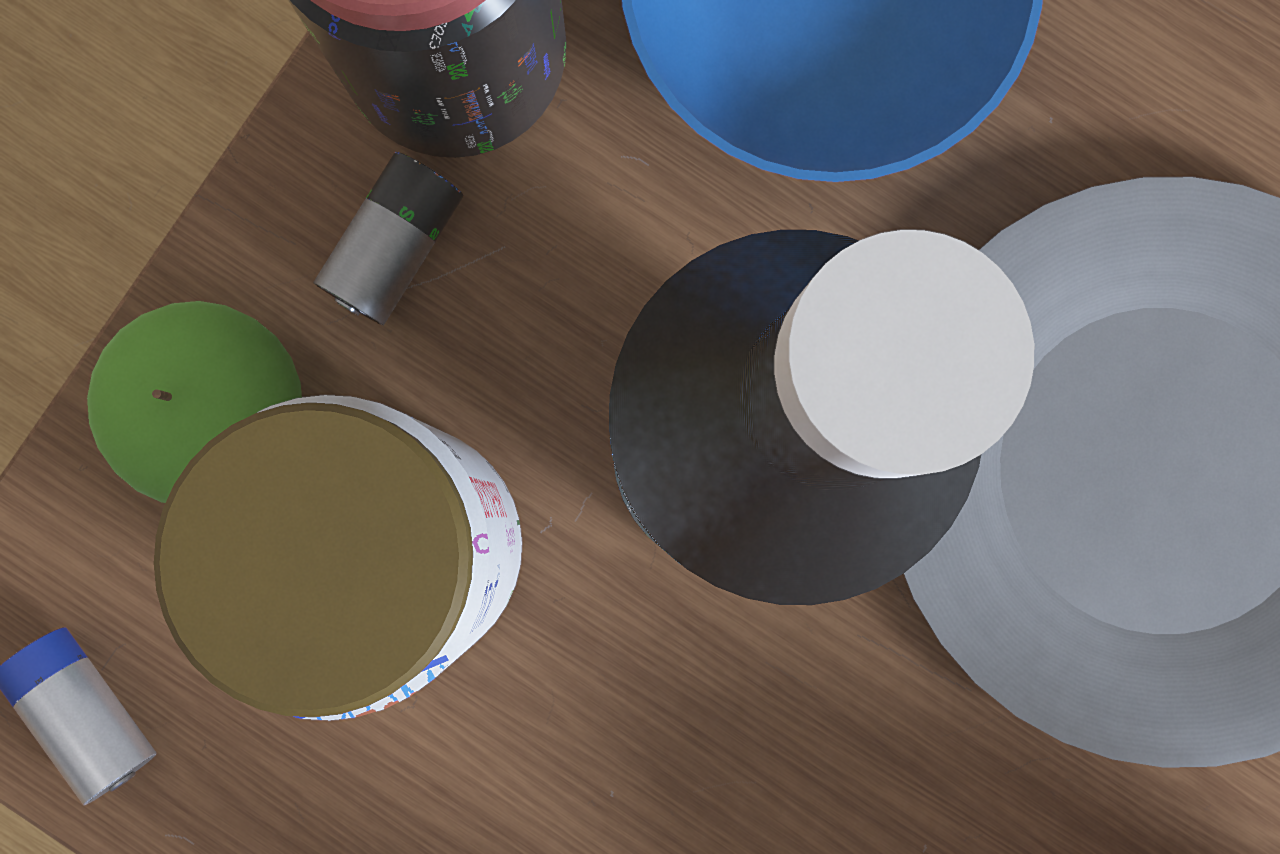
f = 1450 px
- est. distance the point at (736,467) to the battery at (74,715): 28.5 cm
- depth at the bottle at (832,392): 17.6 cm
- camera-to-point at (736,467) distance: 24.7 cm
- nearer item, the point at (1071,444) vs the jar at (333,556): the jar at (333,556)
